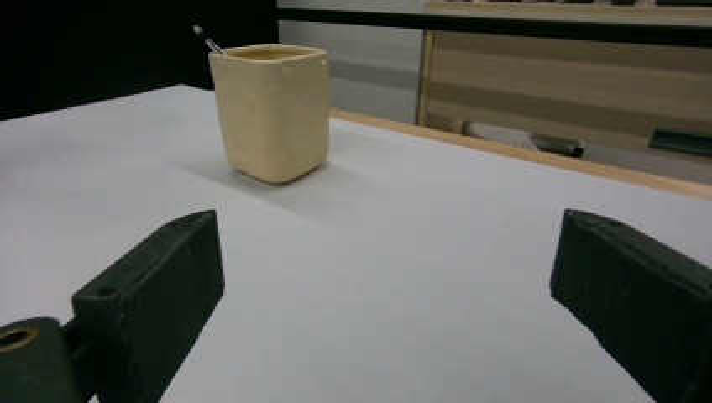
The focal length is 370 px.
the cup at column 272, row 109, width 9.7cm
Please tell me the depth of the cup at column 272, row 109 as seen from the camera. 29.0cm
